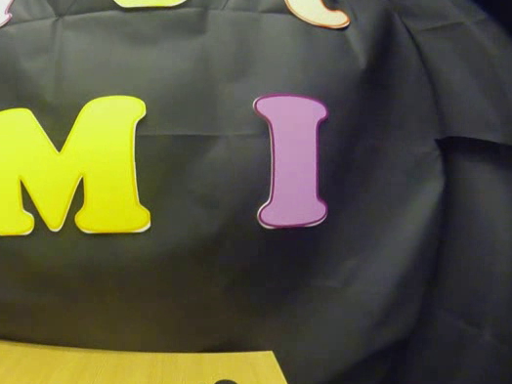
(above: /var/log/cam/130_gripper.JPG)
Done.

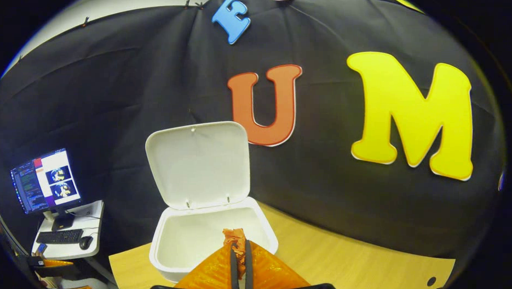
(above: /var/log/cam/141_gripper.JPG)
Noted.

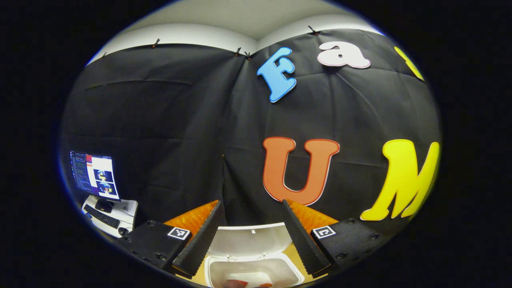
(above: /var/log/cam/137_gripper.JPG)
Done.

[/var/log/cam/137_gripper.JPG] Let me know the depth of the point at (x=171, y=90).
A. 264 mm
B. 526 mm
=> B. 526 mm
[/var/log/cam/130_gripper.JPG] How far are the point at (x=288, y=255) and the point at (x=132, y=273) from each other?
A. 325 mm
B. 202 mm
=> A. 325 mm
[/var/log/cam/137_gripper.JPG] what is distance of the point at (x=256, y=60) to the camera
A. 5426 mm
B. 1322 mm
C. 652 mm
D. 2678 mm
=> C. 652 mm
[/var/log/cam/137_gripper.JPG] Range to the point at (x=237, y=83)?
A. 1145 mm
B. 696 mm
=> B. 696 mm
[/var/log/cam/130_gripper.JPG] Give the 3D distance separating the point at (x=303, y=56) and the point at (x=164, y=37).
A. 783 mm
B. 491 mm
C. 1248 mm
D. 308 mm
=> D. 308 mm
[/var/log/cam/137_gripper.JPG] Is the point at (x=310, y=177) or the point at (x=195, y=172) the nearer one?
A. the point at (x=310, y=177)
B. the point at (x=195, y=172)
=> A. the point at (x=310, y=177)
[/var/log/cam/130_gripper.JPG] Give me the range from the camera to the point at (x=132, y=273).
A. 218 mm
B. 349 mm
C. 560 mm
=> C. 560 mm
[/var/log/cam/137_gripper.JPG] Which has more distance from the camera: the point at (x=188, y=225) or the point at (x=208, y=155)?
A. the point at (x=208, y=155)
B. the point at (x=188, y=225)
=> A. the point at (x=208, y=155)
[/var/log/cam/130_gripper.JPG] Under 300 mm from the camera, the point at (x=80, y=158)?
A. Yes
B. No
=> B. No
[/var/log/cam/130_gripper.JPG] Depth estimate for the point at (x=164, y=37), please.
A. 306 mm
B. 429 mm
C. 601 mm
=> C. 601 mm
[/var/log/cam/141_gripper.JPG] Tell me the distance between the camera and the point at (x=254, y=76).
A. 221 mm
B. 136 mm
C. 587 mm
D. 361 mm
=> C. 587 mm
